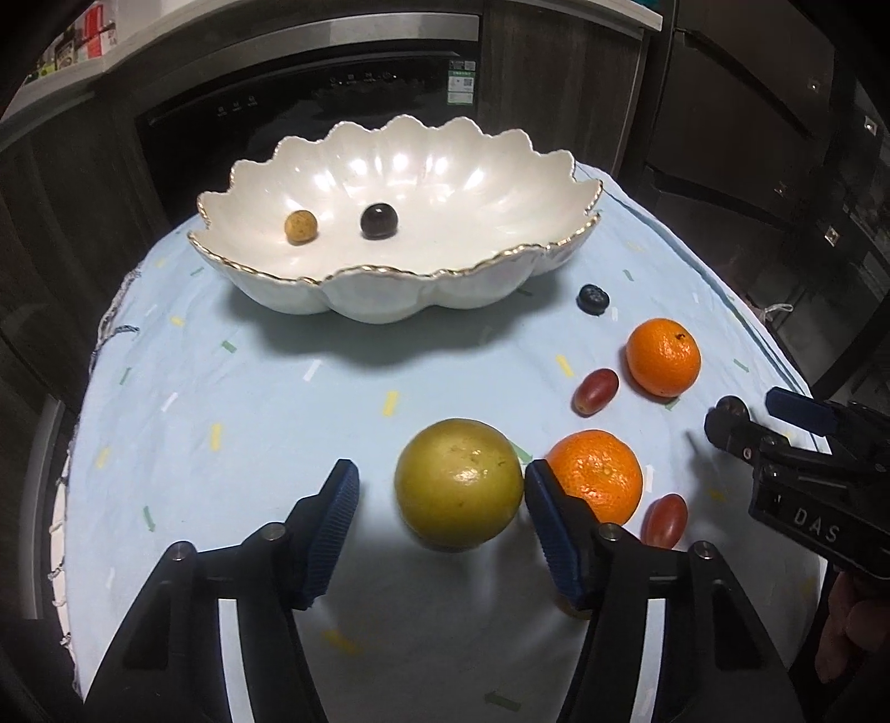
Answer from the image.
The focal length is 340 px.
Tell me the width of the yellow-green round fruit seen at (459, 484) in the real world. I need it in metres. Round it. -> Around 0.04 metres, I'd say.
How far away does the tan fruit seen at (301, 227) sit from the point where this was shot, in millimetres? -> That's 226 millimetres.
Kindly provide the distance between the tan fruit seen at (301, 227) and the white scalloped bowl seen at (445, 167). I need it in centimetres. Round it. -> approx 16 centimetres
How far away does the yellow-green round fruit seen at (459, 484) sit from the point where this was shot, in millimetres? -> The camera is 103 millimetres from the yellow-green round fruit seen at (459, 484).
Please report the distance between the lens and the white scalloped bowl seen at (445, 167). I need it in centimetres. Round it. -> Maybe 29 centimetres.
